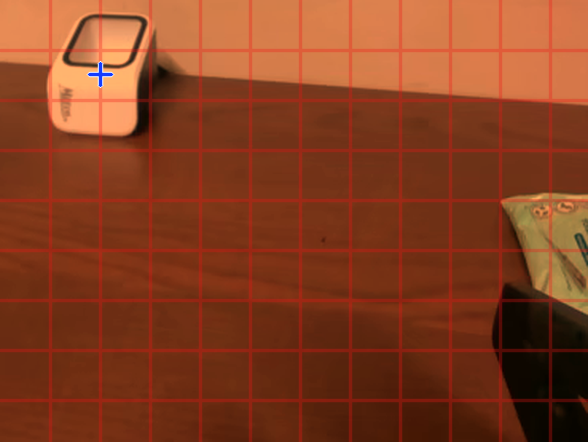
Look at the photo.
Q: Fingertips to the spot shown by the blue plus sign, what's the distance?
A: 40.8 cm
